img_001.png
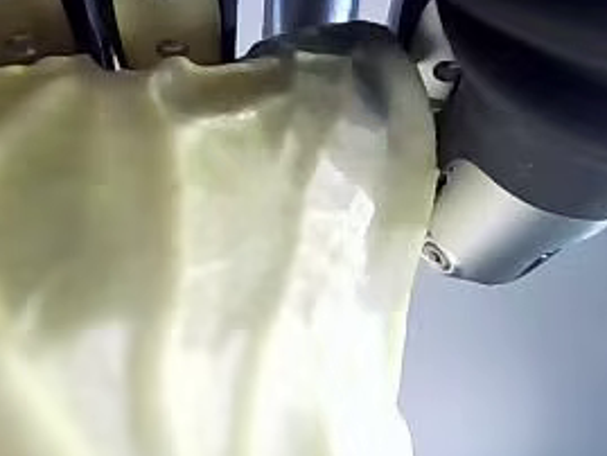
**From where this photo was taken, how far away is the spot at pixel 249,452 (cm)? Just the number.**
9.3

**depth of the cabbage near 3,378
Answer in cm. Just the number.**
8.3

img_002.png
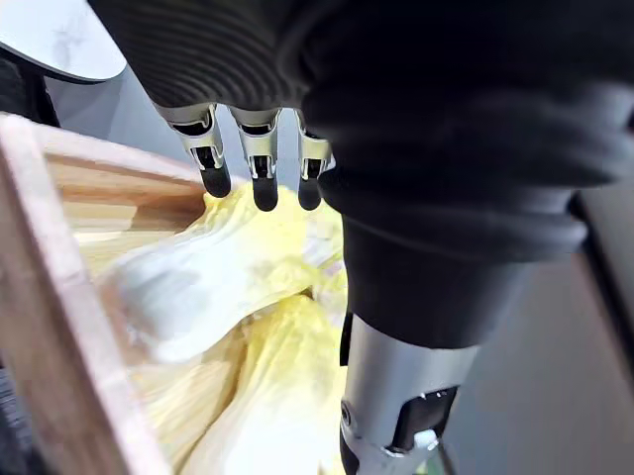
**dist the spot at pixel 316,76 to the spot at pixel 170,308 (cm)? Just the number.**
14.7

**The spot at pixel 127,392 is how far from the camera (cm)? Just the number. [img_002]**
10.7

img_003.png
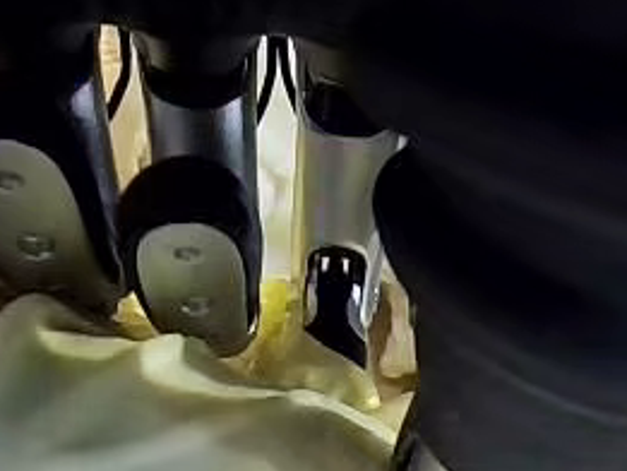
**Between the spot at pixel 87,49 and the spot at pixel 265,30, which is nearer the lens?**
spot at pixel 265,30

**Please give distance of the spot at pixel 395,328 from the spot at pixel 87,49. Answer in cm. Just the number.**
7.6

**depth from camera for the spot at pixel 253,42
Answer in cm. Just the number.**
11.6

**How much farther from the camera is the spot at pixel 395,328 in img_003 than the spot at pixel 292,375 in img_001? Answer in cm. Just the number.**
5.3

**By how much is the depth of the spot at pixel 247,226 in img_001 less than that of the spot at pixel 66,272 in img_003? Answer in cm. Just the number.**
2.5

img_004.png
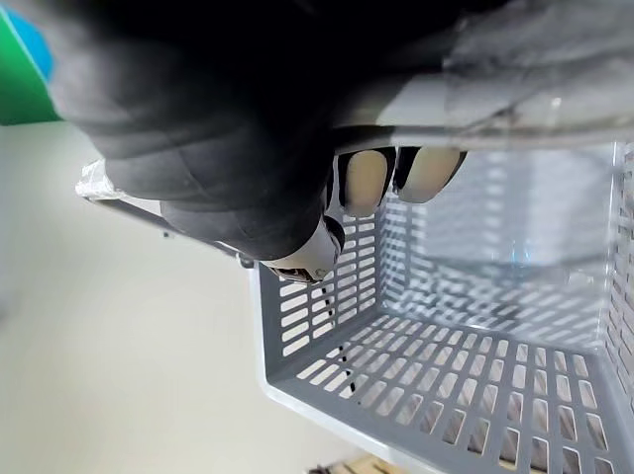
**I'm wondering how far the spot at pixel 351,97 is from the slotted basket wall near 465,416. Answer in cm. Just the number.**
24.9

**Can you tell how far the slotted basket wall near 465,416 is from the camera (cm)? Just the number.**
22.2

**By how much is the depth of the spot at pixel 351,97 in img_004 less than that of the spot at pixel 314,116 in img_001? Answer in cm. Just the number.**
3.3

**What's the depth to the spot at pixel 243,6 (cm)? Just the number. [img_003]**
7.6

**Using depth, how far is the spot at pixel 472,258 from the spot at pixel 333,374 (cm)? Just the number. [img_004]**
18.7

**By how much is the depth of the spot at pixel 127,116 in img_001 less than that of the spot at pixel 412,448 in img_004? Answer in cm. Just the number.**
11.6

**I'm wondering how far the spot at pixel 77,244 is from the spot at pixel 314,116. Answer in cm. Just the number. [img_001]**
3.5

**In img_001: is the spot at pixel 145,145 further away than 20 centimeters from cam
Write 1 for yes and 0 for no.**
0

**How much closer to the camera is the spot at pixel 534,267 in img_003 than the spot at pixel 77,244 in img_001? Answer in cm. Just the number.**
2.4

